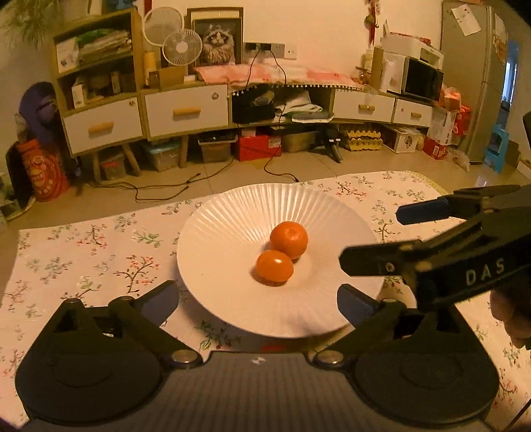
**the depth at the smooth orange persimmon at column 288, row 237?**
around 10 inches

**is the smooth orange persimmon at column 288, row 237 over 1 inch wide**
yes

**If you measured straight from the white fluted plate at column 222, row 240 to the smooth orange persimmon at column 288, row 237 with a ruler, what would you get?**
around 3 inches

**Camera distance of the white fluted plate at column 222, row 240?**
around 11 inches

